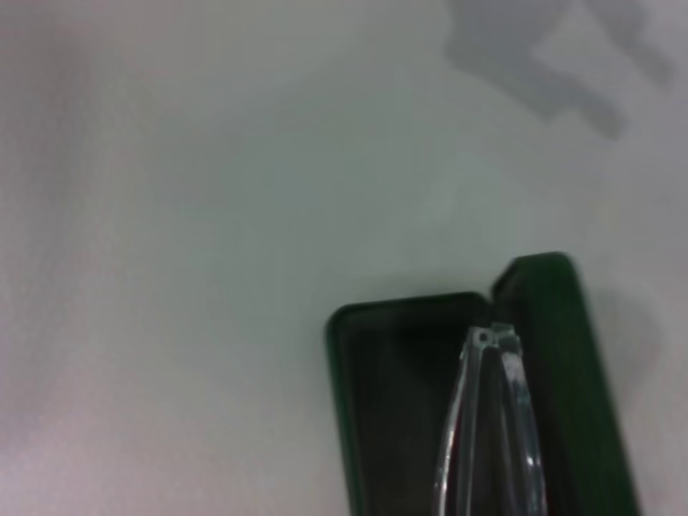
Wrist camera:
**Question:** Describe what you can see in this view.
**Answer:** A dark green object with a black, tray-like interior and a raised right side sits at the bottom of the view on a plain pale grey surface. Shiny metallic fingers reach up over it from the bottom edge. Faint grey shadows fall on the surface, most clearly at the top right.

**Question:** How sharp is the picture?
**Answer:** Blurry and soft, with little fine detail.

**Question:** Assess if the case at [391, 409] is at a larger distance from the camera than the surface at [302, 17]. Reply YES or NO.
**Answer:** NO

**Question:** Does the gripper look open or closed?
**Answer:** The gripper looks closed or nearly closed, with its two metallic fingers meeting at the tips.

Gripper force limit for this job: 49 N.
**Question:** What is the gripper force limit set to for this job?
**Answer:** The gripper force limit is set to 49 N.

